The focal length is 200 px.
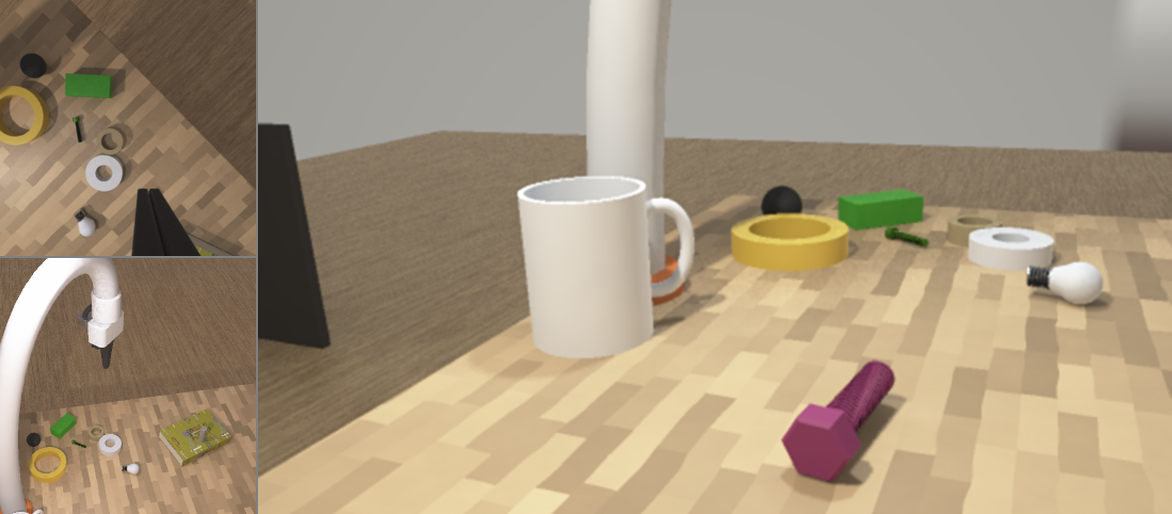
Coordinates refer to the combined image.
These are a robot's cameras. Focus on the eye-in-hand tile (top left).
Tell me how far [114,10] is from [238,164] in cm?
100.5

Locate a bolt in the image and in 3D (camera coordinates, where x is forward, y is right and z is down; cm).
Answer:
(77, 125), at (37.4, -9.6, -0.4)

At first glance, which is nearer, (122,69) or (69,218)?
(122,69)

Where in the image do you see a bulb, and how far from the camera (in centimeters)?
[84, 223], 37.3 centimeters

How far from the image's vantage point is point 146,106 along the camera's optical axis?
376 mm

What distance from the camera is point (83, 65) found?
37.2cm

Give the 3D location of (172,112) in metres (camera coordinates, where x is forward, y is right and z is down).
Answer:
(0.376, 0.084, -0.031)

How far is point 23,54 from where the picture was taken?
37.3 cm

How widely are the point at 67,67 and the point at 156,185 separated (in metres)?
0.286

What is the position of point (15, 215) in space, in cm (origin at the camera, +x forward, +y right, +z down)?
(40.2, -22.7, 17.6)

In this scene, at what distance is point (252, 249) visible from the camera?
396 millimetres

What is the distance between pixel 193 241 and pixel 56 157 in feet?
1.018

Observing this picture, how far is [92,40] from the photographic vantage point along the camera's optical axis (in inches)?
14.47

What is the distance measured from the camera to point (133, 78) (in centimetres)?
37.2

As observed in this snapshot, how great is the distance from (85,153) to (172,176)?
6.95 inches

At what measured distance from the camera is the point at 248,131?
1.004m

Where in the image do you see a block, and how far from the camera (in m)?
(88, 85), 0.348 m

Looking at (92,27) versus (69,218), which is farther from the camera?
(69,218)

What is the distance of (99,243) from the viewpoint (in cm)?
40.3

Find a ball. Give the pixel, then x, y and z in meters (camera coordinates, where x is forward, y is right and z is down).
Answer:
[32, 65], at (0.334, -0.160, -0.106)
